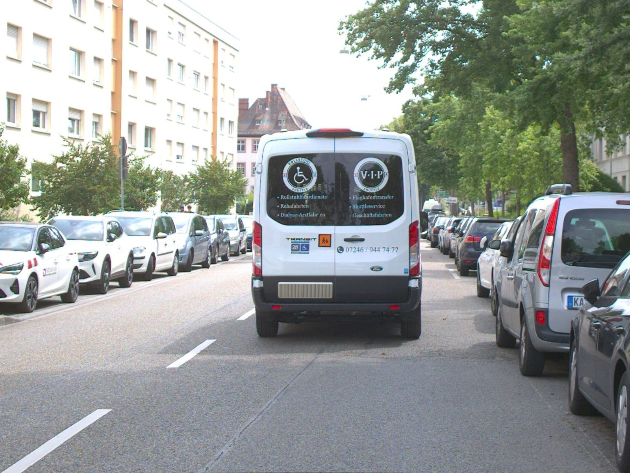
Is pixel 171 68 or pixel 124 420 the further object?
pixel 171 68

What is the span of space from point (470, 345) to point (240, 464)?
8026 millimetres

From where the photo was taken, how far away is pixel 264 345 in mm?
15444

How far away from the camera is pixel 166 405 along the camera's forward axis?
1046 cm

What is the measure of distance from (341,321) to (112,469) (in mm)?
8357

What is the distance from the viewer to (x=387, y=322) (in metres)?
16.0

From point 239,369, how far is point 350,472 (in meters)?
5.29

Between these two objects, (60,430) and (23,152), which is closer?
(60,430)

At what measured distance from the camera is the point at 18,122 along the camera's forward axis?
53752 millimetres

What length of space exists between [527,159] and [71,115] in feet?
86.2

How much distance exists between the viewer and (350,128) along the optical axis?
1498 cm

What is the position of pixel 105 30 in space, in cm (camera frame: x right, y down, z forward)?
(-1014, -989, 6516)

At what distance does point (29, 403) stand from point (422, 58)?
137ft

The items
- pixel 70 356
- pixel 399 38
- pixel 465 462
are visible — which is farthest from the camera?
pixel 399 38

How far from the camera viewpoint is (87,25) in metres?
62.4

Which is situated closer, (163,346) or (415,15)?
(163,346)

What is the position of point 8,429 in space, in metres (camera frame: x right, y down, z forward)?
(-2.14, 1.34, 9.42)

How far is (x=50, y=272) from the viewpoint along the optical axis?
72.5 feet

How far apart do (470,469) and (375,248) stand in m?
7.08

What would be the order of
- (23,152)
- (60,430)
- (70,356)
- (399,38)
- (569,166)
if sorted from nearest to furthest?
(60,430), (70,356), (23,152), (399,38), (569,166)

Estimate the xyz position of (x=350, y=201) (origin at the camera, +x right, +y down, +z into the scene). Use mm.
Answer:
(389, -382, 14920)

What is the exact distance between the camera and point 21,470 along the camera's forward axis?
25.8 feet

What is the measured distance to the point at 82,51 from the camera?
202 ft
